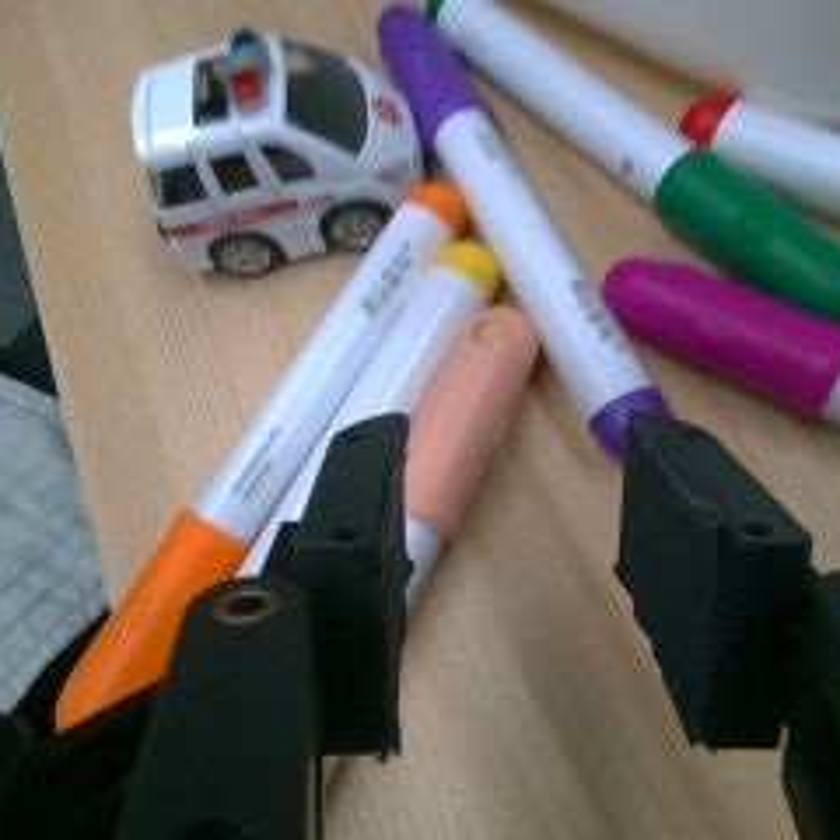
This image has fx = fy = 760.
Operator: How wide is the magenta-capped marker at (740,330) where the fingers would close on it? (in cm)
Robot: Close to 1.6 cm.
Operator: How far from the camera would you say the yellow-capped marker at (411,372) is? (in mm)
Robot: Looks like 151 mm.
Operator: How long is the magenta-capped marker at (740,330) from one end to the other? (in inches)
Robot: Around 1.8 in long.
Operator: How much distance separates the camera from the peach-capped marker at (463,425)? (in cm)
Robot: I'd estimate 14.6 cm.
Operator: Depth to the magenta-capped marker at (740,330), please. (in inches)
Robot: Maybe 5.4 in.
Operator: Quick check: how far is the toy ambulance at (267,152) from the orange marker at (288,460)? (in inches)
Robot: Approximately 2.5 in.
